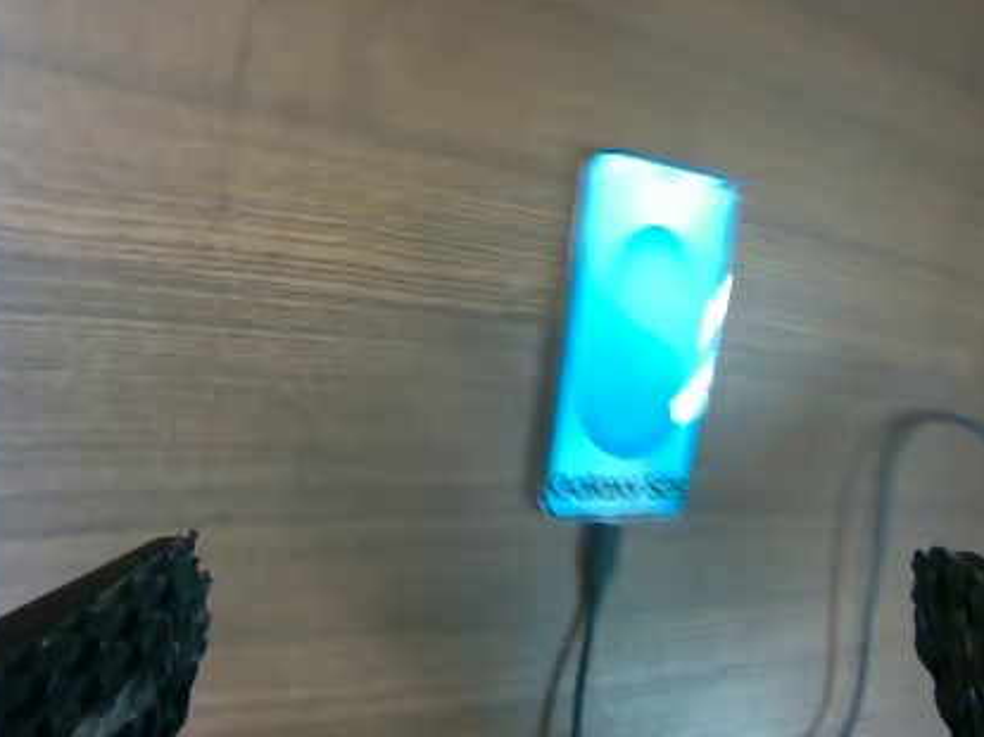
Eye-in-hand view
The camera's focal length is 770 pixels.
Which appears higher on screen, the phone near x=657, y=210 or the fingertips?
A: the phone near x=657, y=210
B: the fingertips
A
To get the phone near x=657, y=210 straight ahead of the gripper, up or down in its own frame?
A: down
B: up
A
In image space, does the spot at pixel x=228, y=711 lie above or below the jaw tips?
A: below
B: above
A
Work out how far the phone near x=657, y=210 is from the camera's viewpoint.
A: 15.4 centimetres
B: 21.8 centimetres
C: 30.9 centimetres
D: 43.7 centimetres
C
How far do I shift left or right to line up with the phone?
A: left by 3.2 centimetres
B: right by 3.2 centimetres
B
